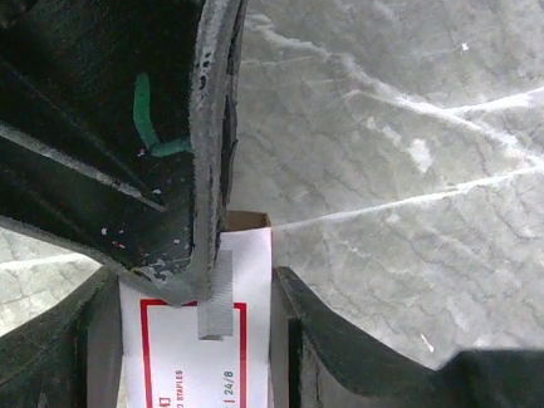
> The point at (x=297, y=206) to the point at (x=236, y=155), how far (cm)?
2.2 cm.
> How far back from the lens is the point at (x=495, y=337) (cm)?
15.9 cm.
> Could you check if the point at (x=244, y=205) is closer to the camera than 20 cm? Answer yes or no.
Yes.
